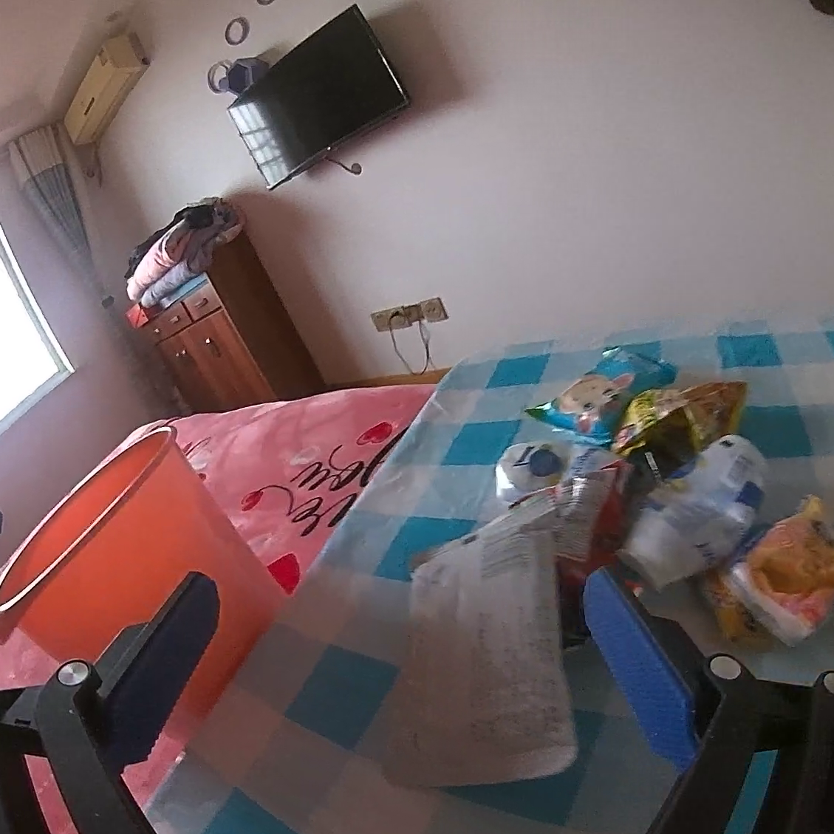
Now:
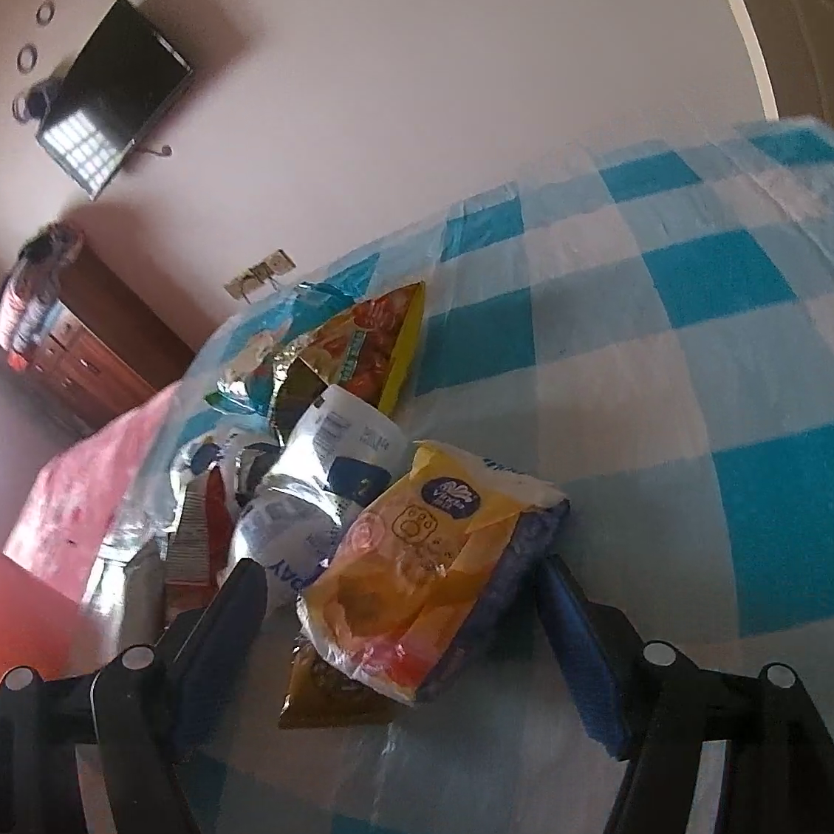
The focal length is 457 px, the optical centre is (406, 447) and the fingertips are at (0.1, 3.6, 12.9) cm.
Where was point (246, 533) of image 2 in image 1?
[670, 521]
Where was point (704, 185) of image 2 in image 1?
out of view
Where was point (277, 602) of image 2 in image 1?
[691, 571]
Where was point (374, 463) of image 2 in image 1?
[762, 491]
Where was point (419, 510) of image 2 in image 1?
[813, 533]
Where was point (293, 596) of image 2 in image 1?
[707, 567]
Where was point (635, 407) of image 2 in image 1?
out of view
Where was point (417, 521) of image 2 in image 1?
[813, 539]
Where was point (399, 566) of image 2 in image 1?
[801, 561]
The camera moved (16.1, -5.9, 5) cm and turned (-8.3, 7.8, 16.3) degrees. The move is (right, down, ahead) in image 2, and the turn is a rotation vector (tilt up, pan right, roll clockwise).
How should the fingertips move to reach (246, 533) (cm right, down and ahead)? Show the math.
Match in image 1: (670, 521)
Lens distortion: too large to triangulate
Estimated depth ≈ 16.1 cm
Right of the camera ≈ -6.0 cm
Down from the camera ≈ 3.2 cm
From the fingertips = (right, down, depth) - fingertips = (-6.0, 3.2, 16.1) - (0.1, 3.6, 12.9) = (-6.1, -0.4, 3.2) cm
Is that point where the fingertips would close? no
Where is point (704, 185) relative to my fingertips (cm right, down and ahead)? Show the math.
Match in image 1: out of view, so can't triangulate
Estimated depth ≈ 17.7 cm
Right of the camera ≈ 16.2 cm
Down from the camera ≈ -14.2 cm
From the fingertips = (right, down, depth) - fingertips = (16.2, -14.2, 17.7) - (0.1, 3.6, 12.9) = (16.1, -17.8, 4.8) cm
Is that point where the fingertips would close? no
